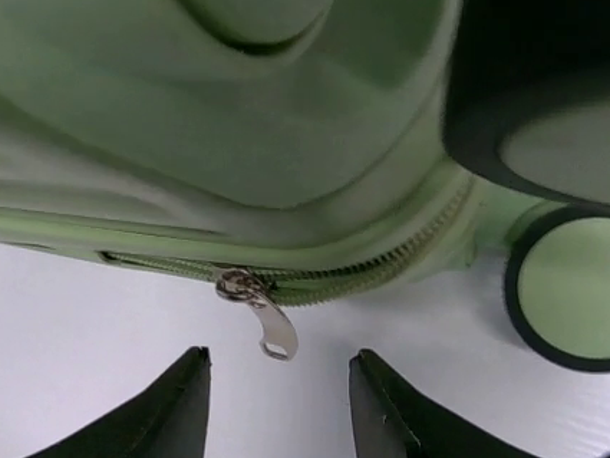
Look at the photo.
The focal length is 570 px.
> which one closer to camera, the spot at (481,402) or the spot at (256,376)?
Going with the spot at (481,402).
> Is the spot at (362,310) more distant from the camera than 13 centimetres? Answer yes or no.
yes
> Compute the depth of the spot at (455,299) in camera coordinates.
Depth: 23.7 centimetres.
> What's the depth of the spot at (602,394) in this frame?
The spot at (602,394) sits about 21.2 centimetres away.
> Can you tell me which is farther away, the spot at (574,398) or the spot at (286,381)?
The spot at (286,381).
> From the spot at (574,398), how far is the spot at (286,381)?
Roughly 12.4 centimetres.
> How far do you reckon the spot at (455,299) is from the spot at (256,376)?
Straight line: 10.2 centimetres.
